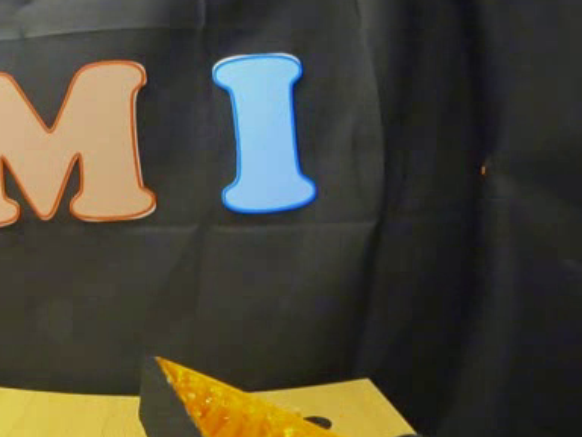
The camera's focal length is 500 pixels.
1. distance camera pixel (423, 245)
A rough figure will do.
I'd estimate 0.92 metres.
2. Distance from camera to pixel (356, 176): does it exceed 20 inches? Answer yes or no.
yes
